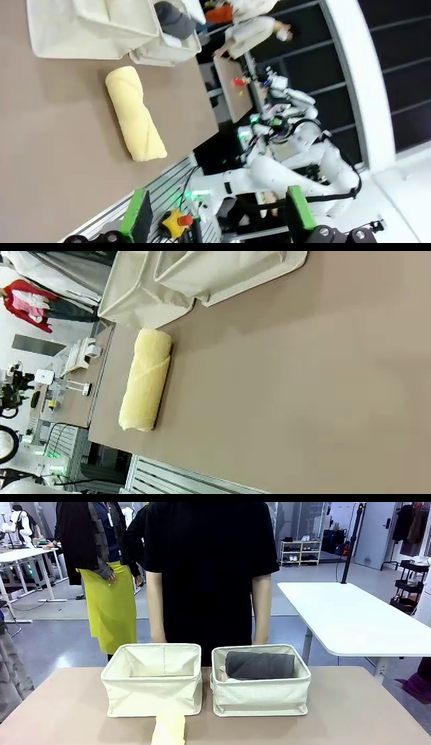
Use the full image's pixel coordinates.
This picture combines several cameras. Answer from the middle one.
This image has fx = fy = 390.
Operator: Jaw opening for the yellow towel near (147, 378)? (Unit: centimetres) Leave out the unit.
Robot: 7.8
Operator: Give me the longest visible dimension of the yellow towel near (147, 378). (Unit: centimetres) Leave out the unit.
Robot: 21.2
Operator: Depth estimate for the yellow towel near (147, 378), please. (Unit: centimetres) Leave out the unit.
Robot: 78.5
